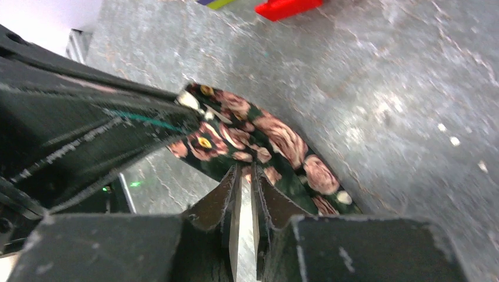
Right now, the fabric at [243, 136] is 23 millimetres from the gripper tips.
